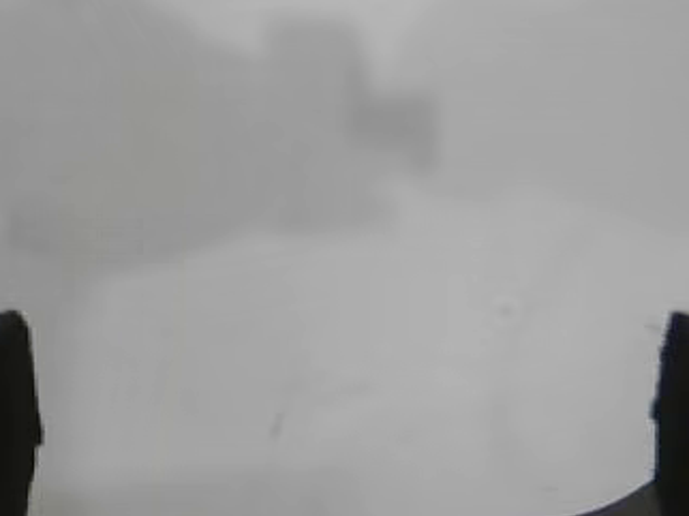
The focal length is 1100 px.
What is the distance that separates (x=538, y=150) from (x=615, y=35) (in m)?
0.036

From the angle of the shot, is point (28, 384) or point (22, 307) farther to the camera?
point (22, 307)

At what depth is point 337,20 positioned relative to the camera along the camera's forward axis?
27.5 cm

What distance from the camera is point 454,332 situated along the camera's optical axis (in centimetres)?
30.6

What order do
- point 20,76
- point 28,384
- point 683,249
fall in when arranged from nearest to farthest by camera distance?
point 28,384 < point 20,76 < point 683,249

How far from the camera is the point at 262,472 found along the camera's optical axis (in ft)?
1.025

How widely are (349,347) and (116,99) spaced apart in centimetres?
9.1

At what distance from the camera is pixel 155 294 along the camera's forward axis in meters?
0.292

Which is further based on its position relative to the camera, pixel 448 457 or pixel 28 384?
pixel 448 457

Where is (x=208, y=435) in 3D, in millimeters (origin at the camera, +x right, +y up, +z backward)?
(-37, -48, -307)

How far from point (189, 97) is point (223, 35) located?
1.8 centimetres

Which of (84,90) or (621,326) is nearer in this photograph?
(84,90)

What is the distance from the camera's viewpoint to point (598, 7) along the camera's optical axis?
282mm

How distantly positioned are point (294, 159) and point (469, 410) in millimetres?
88

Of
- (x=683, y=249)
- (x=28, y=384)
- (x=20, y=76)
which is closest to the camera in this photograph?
(x=28, y=384)

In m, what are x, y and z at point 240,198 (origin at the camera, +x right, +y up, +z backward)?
(-0.027, 0.016, -0.287)

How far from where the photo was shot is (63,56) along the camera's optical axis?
0.270m

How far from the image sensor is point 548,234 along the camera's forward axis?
30.1 cm

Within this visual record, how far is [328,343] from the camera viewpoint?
0.994ft

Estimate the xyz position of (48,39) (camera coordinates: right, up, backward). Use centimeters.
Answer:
(-7.3, 5.3, -26.8)

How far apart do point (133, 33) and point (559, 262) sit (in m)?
0.129

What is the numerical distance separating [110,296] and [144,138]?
4.3 cm

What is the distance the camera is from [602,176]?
0.975ft
